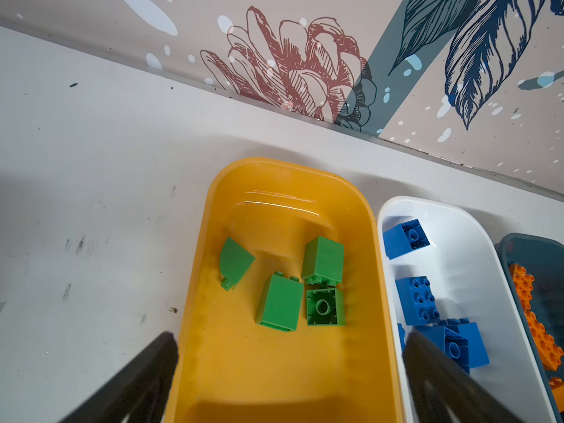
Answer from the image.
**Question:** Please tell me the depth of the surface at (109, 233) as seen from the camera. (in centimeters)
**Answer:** Close to 22.7 cm.

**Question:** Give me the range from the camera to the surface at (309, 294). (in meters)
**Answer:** 0.245 m from the camera.

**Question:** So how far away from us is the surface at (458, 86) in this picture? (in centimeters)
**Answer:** About 34.1 cm.

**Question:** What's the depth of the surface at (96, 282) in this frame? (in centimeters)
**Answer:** It's roughly 21.0 cm from the lens.

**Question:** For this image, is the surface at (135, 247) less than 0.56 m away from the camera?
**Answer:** yes

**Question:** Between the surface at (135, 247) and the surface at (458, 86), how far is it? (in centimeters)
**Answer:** About 46.3 cm, straight-line.

